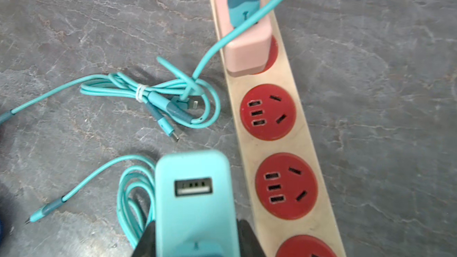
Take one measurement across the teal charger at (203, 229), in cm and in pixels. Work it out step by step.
Physical span ≈ 2.6 cm
Endpoints: (156, 233), (236, 227)
Apparent span = √((236 − 156)² + (233 − 227)²) = 80 px
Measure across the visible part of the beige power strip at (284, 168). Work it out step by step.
Physical span ≈ 4.6 cm
Endpoints: (246, 179), (317, 159)
Apparent span = √((317 − 246)² + (179 − 159)²) = 74 px
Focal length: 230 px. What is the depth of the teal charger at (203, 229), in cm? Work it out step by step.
Depth = focal length × physical span ÷ apparent span = 230 × 2.6 ÷ 80 = 7.5 cm
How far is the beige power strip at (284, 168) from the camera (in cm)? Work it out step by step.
Depth = focal length × physical span ÷ apparent span = 230 × 4.6 ÷ 74 = 14.3 cm
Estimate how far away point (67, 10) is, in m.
0.252
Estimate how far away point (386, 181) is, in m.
0.161
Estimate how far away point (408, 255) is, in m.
0.149
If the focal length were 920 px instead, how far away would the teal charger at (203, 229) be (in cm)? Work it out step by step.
Depth = focal length × physical span ÷ apparent span = 920 × 2.6 ÷ 80 = 29.9 cm
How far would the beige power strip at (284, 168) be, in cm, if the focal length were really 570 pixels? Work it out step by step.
Depth = focal length × physical span ÷ apparent span = 570 × 4.6 ÷ 74 = 35.4 cm
